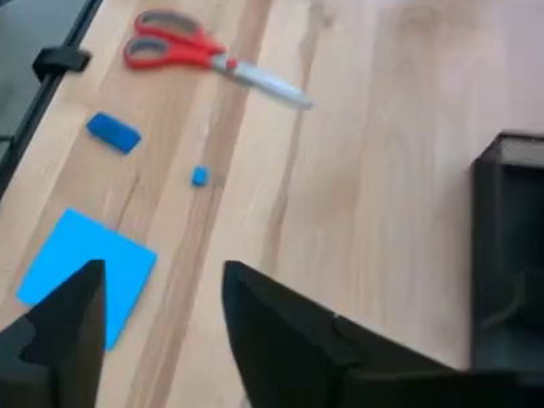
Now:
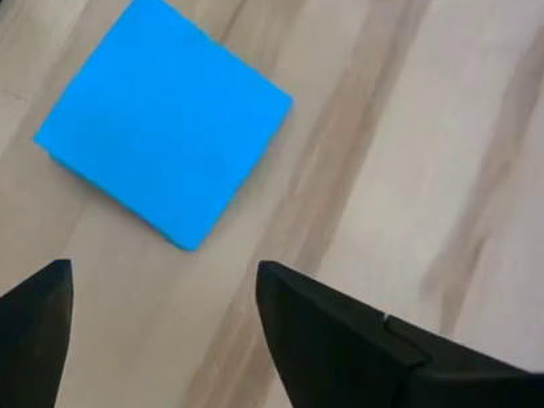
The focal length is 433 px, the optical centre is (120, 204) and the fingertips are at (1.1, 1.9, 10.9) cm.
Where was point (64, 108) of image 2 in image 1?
[31, 278]
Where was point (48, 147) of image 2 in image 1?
[24, 300]
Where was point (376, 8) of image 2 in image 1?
[197, 197]
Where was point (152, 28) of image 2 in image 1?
[76, 227]
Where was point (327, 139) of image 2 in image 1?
[177, 275]
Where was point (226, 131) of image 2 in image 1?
[119, 279]
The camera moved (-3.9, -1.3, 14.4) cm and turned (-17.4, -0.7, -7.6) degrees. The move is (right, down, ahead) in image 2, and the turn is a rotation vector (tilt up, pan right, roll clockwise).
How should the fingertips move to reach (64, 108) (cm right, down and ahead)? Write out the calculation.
Same point in image 1: (31, 278)
Lens distortion: small
Without the rotation = (31, 278) rotated by (17.4, 0.7, 7.6) degrees = (36, 134)
Parallax in x = 36 − 64 = -28 px
Pixels from centre = 36 − 120 = -84 px
Depth = (focal length × move right − pixels from centre × move ahead) / parallax = (433 × (-3.9) − (-84) × 14.4) / (-28) = (-1688.7 − (-1209.6)) / (-28) = -479.1 / (-28) = 17.1 cm
Right of the camera = (x − centre x) × depth / focal length = (64 − 120) × 17.1 / 433 = -2.2 cm
Down from the camera = (y − centre y) × depth / focal length = (108 − 204) × 17.1 / 433 = -3.8 cm
From the fingertips = (right, down, depth) − fingertips = (-2.2, -3.8, 17.1) − (1.1, 1.9, 10.9) = (-3.3, -5.7, 6.2) cm
If I closed now, would that point be between the fingertips? no
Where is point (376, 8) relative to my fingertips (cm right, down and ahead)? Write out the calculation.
Same point in image 1: (197, 197)
Lens distortion: small
Without the rotation = (197, 197) rotated by (17.4, 0.7, 7.6) degrees = (216, 72)
Parallax in x = 216 − 376 = -160 px
Pixels from centre = 216 − 120 = 96 px
Depth = (focal length × move right − pixels from centre × move ahead) / parallax = (433 × (-3.9) − 96 × 14.4) / (-160) = (-1688.7 − 1382.4) / (-160) = -3071.1 / (-160) = 19.2 cm
Right of the camera ≈ 11.5 cm
Down from the camera ≈ -8.8 cm
From the fingertips = (right, down, depth) − fingertips = (11.5, -8.8, 19.2) − (1.1, 1.9, 10.9) = (10.4, -10.7, 8.3) cm
If I closed now, would that point be between the fingertips? no
